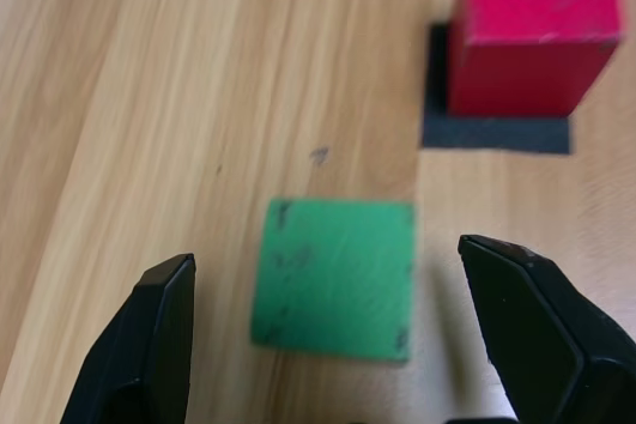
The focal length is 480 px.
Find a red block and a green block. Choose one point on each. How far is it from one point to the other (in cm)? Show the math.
Red block: pixel (535, 35), depth ≈ 13.1 cm
Green block: pixel (325, 310), depth ≈ 15.1 cm
Offset across the image ≈ 9.8 cm
Depth offset = 15.1 - 13.1 = 2.0 cm
Total distance = √(offset across the image² + depth offset²) = √(9.8² + 2.0²) = 10.0 cm
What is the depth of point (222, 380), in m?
0.153
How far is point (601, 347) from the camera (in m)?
0.075
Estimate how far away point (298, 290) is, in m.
0.155
